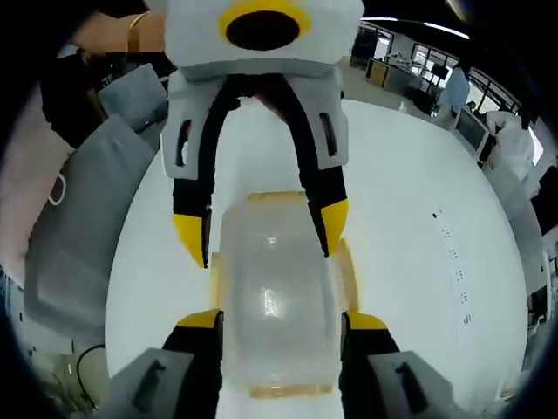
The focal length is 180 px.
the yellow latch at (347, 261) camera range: 0.221 meters.
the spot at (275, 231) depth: 0.243 meters.
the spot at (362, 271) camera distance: 0.214 meters.
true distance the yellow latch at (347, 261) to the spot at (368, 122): 0.424 meters.
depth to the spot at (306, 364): 0.158 meters.
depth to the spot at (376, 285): 0.203 meters.
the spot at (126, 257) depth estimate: 0.219 meters.
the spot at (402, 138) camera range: 0.393 meters.
